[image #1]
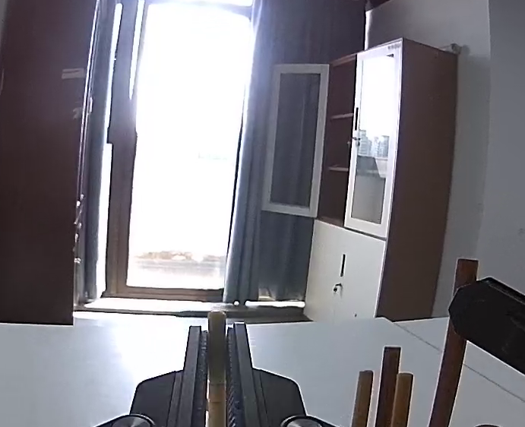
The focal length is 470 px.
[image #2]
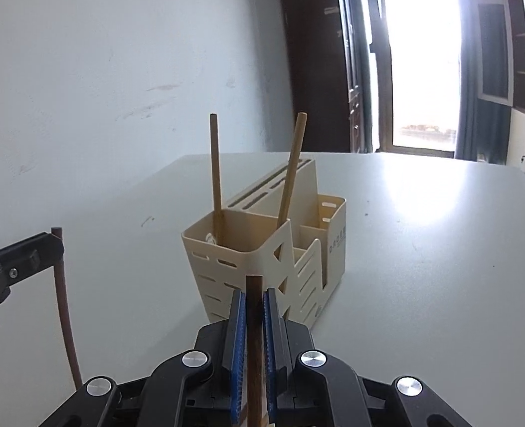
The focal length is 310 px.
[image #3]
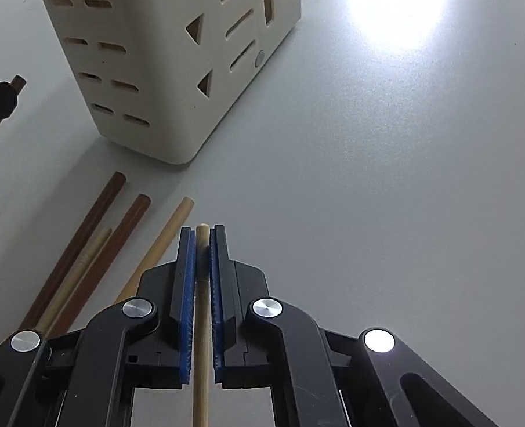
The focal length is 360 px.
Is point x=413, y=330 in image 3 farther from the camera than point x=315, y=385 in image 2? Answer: yes
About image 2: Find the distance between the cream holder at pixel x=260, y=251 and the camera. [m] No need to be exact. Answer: 0.2 m
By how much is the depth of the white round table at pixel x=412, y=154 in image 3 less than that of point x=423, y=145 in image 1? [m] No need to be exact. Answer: 2.1 m
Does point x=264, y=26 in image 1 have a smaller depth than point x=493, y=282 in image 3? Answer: no
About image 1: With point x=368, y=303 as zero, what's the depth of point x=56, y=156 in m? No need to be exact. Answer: -0.4 m
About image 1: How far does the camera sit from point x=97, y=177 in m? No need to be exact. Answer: 2.8 m
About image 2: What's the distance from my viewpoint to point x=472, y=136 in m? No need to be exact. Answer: 2.4 m
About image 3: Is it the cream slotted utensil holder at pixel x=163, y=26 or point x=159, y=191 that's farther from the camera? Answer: point x=159, y=191
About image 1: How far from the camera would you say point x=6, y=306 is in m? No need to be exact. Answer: 2.0 m
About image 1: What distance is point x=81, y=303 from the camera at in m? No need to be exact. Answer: 2.8 m
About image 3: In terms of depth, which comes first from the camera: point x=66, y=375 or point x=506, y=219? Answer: point x=66, y=375
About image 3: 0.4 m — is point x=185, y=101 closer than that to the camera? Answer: yes
